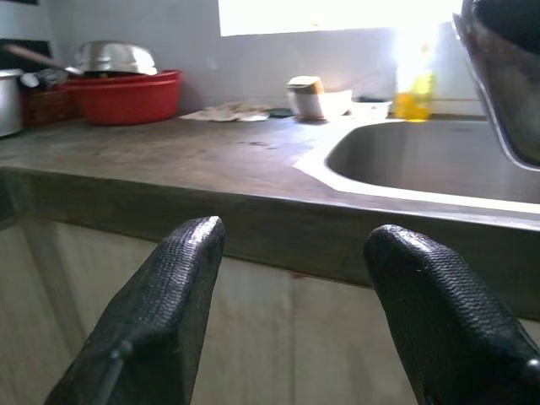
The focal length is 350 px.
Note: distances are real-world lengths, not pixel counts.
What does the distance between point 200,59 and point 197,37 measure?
0.180 feet

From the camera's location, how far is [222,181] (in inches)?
15.30

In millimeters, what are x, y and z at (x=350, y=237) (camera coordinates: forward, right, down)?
(321, 72, 34)

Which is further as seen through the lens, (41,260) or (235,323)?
(41,260)

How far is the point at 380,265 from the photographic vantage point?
93mm

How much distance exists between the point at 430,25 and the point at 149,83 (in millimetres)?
621

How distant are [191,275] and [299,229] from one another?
275 millimetres

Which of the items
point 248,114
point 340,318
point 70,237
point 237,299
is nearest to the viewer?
point 340,318

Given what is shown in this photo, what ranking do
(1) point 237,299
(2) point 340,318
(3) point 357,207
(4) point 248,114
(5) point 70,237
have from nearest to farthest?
(3) point 357,207
(2) point 340,318
(1) point 237,299
(5) point 70,237
(4) point 248,114

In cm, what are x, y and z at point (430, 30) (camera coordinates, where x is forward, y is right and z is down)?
(71.6, 32.9, -35.9)

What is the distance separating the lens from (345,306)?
1.240 feet

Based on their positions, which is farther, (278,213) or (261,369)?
(261,369)

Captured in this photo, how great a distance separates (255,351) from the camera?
46.3 centimetres

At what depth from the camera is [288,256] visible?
356mm

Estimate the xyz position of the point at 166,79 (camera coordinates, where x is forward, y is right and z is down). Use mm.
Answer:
(794, -252, -283)

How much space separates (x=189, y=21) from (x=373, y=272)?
97.6 centimetres

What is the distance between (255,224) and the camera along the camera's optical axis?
1.169 feet

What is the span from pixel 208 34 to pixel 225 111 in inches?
8.70

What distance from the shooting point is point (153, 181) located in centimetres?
39.5

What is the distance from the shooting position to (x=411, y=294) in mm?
76

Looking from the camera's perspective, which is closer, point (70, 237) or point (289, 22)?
point (70, 237)

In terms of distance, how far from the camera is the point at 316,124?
2.307ft

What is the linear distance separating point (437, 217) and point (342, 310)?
15.7 cm
